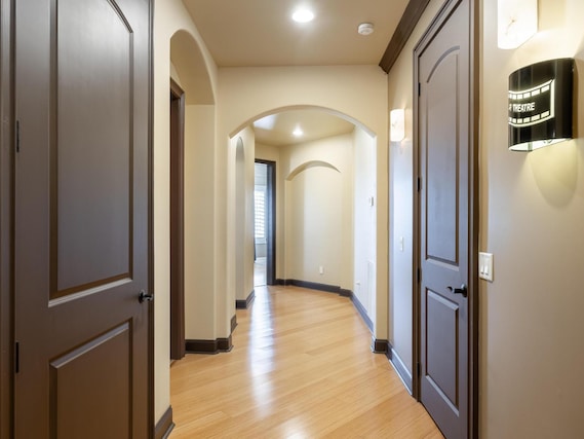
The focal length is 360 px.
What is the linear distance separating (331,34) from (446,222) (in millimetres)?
1792

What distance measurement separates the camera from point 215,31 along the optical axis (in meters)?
2.84

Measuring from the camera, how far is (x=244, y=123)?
11.5 ft

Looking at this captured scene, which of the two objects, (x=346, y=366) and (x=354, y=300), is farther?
(x=354, y=300)

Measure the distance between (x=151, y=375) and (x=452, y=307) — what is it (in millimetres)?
1640

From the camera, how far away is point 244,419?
2289 mm

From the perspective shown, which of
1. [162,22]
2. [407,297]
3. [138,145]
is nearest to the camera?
[138,145]

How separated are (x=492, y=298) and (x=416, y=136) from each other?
53.9 inches

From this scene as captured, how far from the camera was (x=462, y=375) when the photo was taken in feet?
6.07

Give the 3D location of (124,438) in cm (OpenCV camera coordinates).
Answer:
(-73, 96, 157)

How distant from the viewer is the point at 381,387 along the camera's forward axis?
2757 mm

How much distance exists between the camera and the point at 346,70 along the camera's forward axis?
345cm

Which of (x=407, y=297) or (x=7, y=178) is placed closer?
(x=7, y=178)

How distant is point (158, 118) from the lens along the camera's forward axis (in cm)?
200

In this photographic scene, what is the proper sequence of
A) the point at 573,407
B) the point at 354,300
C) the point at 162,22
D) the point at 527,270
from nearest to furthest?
1. the point at 573,407
2. the point at 527,270
3. the point at 162,22
4. the point at 354,300

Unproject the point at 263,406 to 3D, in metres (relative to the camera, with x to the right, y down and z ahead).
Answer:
(-0.20, 1.27, 2.45)

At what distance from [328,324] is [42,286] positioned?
373cm

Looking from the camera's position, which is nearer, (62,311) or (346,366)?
(62,311)

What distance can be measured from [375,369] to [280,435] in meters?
1.24

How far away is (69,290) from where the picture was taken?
47.3 inches

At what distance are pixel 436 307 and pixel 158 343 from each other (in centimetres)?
166

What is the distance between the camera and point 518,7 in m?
1.31

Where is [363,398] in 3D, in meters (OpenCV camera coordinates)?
(0.51, 1.27, 2.58)
